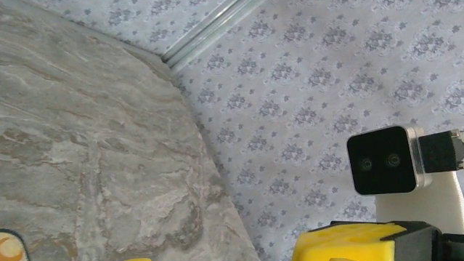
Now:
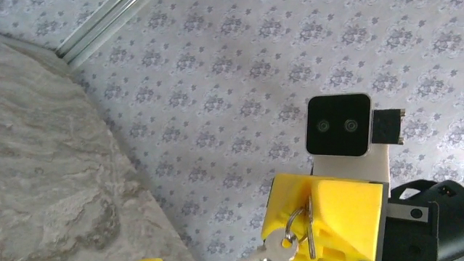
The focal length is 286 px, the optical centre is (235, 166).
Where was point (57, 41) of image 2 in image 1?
[164, 47]
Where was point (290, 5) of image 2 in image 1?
[405, 15]
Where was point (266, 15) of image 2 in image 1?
[375, 26]
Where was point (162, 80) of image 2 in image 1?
[255, 88]
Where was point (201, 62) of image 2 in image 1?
[297, 72]
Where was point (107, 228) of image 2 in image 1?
[192, 230]
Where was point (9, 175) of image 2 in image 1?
[119, 169]
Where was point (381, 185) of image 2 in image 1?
moved
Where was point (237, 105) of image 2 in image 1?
[330, 119]
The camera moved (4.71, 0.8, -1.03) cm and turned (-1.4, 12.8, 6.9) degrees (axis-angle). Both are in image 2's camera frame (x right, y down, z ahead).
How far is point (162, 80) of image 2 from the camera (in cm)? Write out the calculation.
Match in image 1: (255, 88)
Lens distortion: small
Corrected for the turn = (255, 88) rotated by (1.4, -12.8, -6.9) degrees = (181, 81)
Parallax in x = 181 - 162 = 19 px
Pixels from centre = 181 - 235 = -54 px
Depth = (focal length * move right - pixels from centre * move ahead) / parallax = (286 * 4.71 - (-54) * (-1.03)) / 19 = (1347.06 - 55.62) / 19 = 1291.44 / 19 = 68.0 cm
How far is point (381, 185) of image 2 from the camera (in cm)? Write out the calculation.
Match in image 1: it moved, so can't triangulate
Depth by eye ~ 12.1 cm
